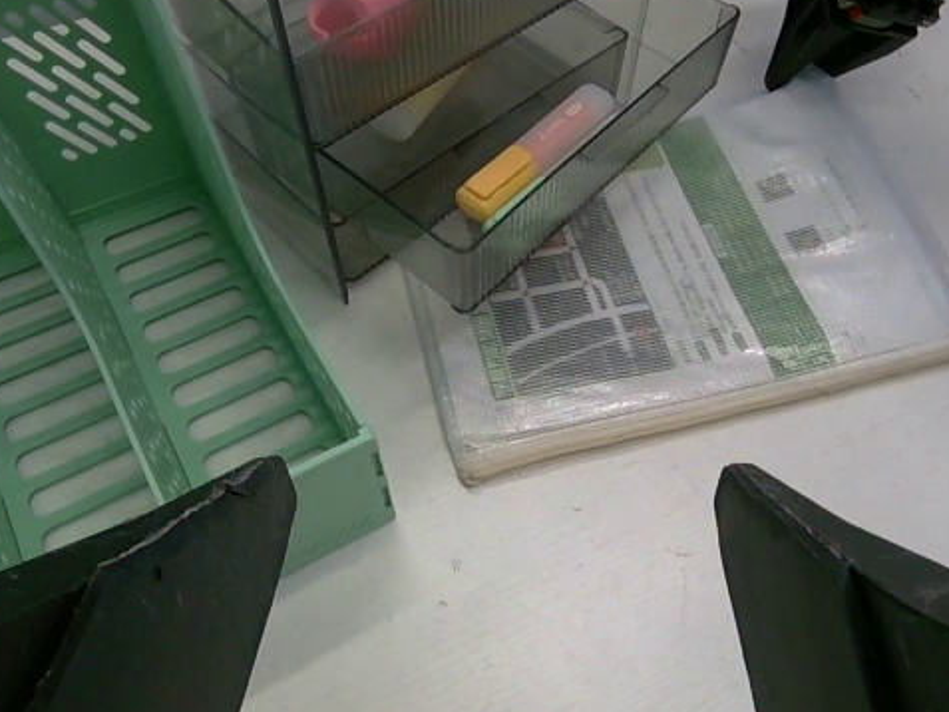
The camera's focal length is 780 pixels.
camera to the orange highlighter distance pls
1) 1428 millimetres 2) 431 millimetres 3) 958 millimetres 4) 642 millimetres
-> 2) 431 millimetres
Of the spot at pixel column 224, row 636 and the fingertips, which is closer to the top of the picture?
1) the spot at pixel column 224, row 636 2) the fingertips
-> 2) the fingertips
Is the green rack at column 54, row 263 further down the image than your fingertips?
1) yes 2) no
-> 2) no
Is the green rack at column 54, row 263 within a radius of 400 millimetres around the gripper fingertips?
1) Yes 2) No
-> 1) Yes
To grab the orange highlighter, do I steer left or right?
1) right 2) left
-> 1) right
